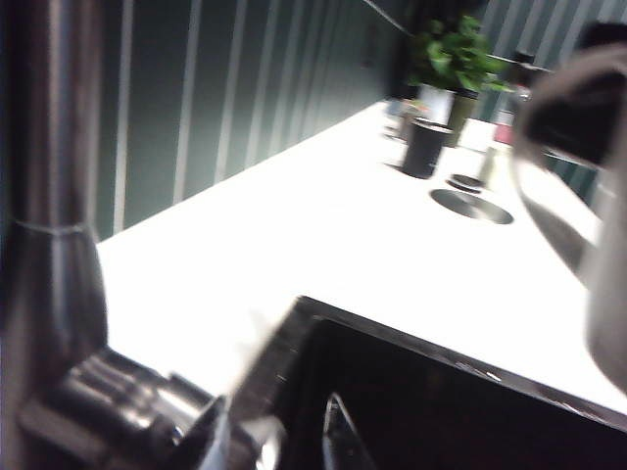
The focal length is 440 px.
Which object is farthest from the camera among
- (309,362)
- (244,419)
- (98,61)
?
(309,362)

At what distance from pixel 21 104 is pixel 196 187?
29.4cm

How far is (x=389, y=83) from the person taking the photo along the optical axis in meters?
1.609

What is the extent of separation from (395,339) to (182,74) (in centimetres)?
27.4

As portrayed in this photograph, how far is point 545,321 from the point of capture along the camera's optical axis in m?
0.488

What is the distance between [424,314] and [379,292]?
1.96 inches

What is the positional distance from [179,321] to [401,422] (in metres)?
0.212

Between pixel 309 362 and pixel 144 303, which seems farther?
pixel 309 362

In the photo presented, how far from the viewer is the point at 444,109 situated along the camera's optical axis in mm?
1579

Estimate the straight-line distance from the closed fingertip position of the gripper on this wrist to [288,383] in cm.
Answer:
23.5

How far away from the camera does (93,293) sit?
0.164 m

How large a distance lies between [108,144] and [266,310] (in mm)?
181

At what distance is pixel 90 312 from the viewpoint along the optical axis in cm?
16.4

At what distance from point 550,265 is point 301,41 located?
46.6 cm

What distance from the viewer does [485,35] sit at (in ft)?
5.379

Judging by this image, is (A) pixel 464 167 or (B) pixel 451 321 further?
(A) pixel 464 167

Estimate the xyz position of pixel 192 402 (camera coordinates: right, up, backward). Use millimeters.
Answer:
(-47, -60, -161)

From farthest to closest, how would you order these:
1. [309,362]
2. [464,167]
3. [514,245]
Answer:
[464,167] > [514,245] > [309,362]

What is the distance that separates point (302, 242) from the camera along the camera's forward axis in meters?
0.522

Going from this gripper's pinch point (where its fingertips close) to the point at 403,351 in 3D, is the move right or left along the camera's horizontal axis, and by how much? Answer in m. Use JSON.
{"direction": "right", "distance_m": 0.078}

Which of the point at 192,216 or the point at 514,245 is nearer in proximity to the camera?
the point at 192,216

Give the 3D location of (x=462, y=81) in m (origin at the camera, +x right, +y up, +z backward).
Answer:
(0.477, 0.523, -1.510)

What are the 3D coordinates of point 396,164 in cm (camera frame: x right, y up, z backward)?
(16.9, 16.5, -101.2)

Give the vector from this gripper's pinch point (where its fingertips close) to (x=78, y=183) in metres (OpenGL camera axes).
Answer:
(-0.069, 0.055, -0.048)

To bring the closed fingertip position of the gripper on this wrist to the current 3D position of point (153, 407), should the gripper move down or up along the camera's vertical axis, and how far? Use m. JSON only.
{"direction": "down", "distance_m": 0.023}

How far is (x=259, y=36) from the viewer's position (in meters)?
0.450

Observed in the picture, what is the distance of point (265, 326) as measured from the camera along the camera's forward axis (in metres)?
0.364
